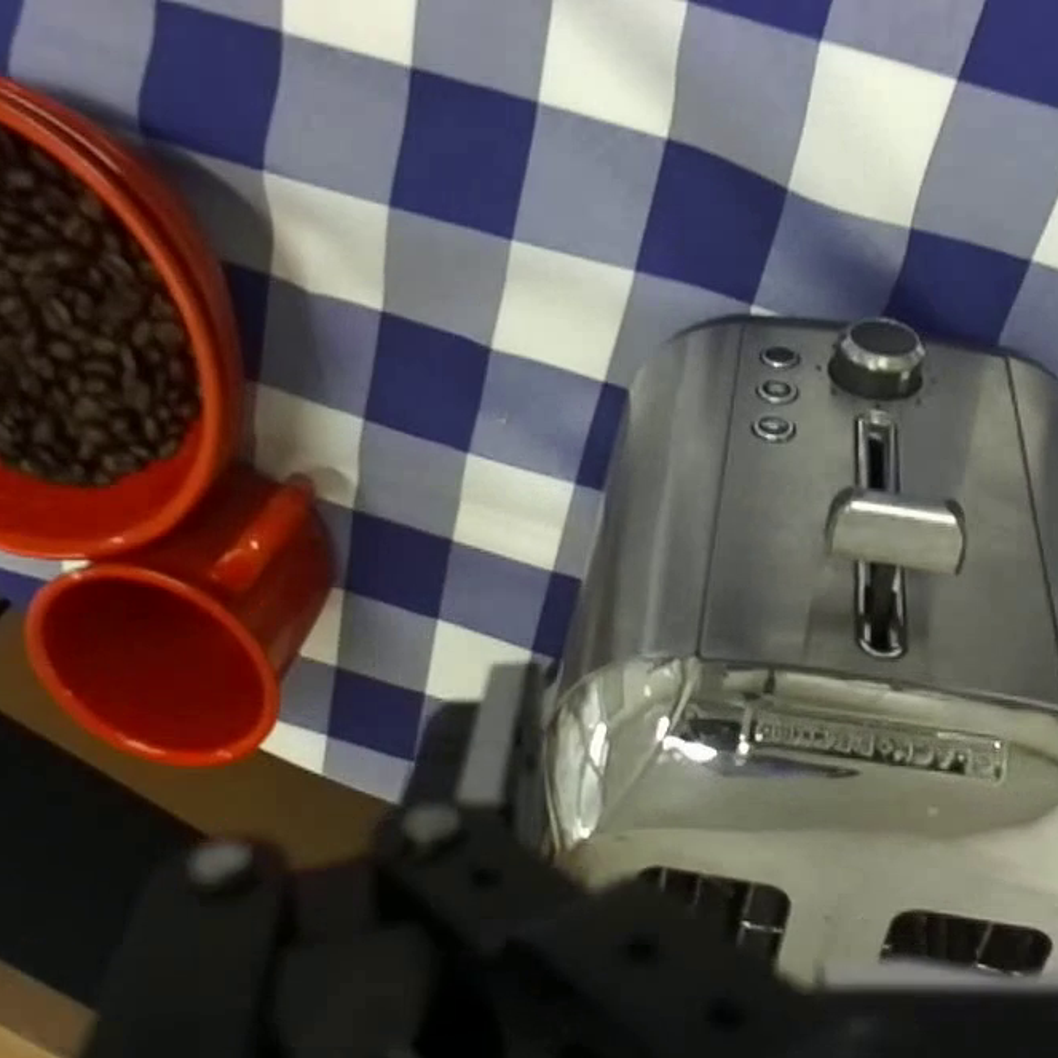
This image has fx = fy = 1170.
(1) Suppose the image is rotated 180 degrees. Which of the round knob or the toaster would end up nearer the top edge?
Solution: The toaster
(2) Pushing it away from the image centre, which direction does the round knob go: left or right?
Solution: Right
